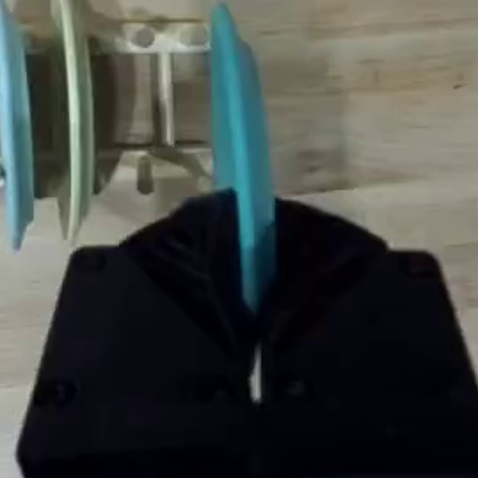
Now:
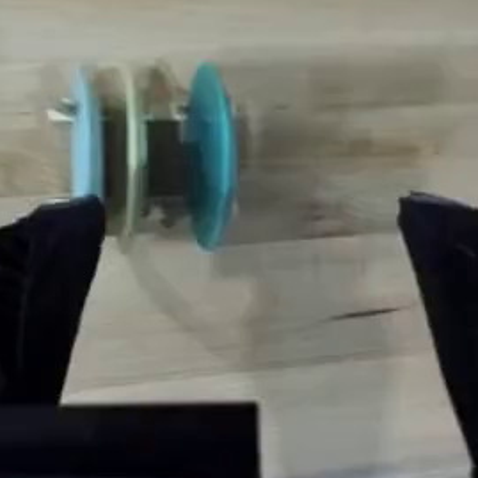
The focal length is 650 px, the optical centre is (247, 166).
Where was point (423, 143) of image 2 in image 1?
[442, 74]
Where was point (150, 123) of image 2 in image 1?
[100, 58]
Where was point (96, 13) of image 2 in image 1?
out of view
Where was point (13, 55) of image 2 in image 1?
out of view
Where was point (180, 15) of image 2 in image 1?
out of view
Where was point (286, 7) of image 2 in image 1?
out of view
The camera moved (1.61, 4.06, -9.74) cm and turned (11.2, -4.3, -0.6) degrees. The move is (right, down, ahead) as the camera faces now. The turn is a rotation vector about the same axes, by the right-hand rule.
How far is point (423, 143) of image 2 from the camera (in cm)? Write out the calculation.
Same point in image 1: (442, 74)
Lens distortion: small
Without the rotation = (442, 74) rotated by (-11.2, 4.3, 0.6) degrees = (495, 203)
Disparity in x = 495 - 423 = 72 px
Pixels from centre = 495 - 247 = 248 px
Depth = (focal length * move right - pixels from centre * move ahead) / disparity = (650 * 1.61 - 248 * (-9.74)) / 72 = (1046.5 - (-2415.52)) / 72 = 3462.02 / 72 = 48.1 cm
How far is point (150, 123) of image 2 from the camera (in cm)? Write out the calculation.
Same point in image 1: (100, 58)
Lens distortion: small
Without the rotation = (100, 58) rotated by (-11.2, 4.3, 0.6) degrees = (153, 185)
Disparity in y = 185 - 123 = 62 px
Pixels from centre = 185 - 166 = 19 px
Depth = (focal length * move down - pixels from centre * move ahead) / disparity = (650 * 4.06 - 19 * (-9.74)) / 62 = (2639 - (-185.06)) / 62 = 2824.06 / 62 = 45.5 cm
